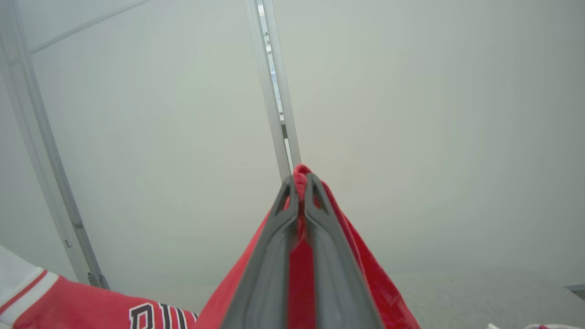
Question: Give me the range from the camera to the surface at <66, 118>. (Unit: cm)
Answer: 89.8 cm.

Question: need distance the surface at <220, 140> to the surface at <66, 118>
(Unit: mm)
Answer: 688 mm.

